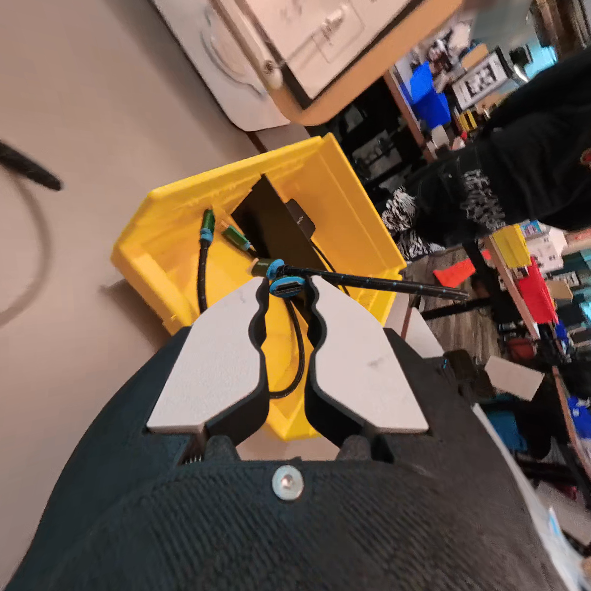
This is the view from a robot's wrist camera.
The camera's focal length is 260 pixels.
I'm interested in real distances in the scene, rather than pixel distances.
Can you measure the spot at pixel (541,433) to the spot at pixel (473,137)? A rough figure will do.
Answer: approx 271 centimeters
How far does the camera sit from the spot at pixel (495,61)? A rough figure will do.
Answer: Close to 180 centimeters.
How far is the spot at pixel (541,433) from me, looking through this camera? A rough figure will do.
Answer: It's 255 centimeters away.
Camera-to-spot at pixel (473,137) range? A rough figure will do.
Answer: I'd say 188 centimeters.
